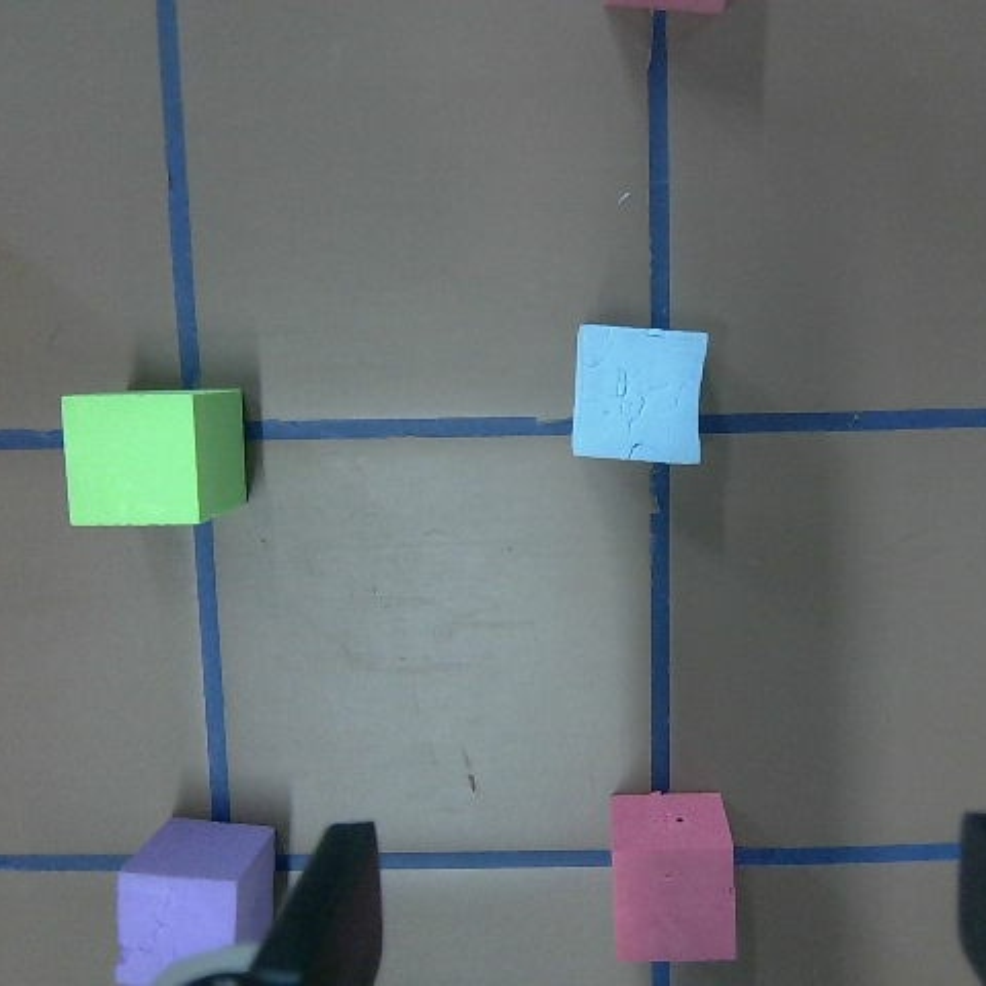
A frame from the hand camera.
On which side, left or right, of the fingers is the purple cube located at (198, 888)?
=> Left.
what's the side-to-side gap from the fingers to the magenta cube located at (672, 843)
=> 2.7 cm right.
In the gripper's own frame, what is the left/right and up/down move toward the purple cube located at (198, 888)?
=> 20.7 cm left, 16.9 cm down.
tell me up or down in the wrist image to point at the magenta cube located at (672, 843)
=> Down.
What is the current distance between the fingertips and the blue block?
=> 29.3 cm.
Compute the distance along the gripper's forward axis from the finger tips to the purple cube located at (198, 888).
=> 28.9 cm.
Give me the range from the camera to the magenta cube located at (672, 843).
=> 47.1 cm.
